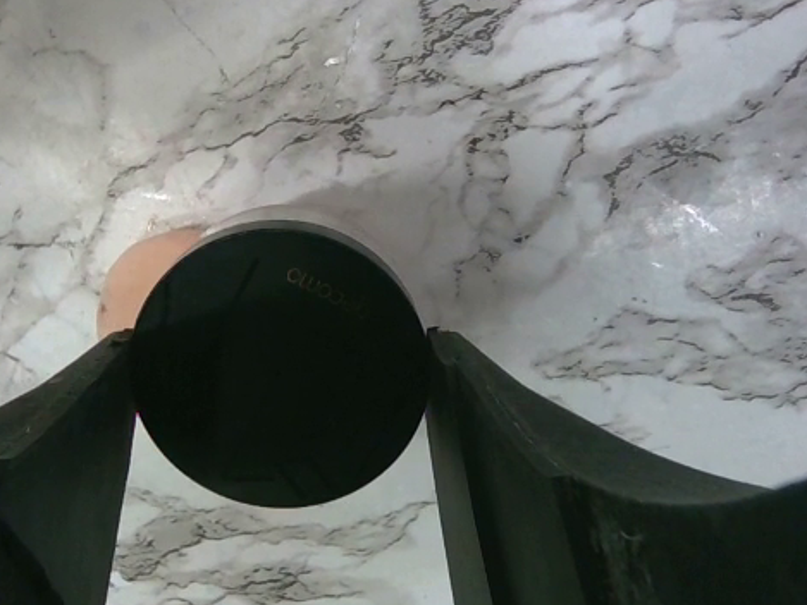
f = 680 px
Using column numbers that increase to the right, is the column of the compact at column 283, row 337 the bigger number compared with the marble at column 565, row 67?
No
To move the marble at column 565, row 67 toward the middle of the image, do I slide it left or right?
Left
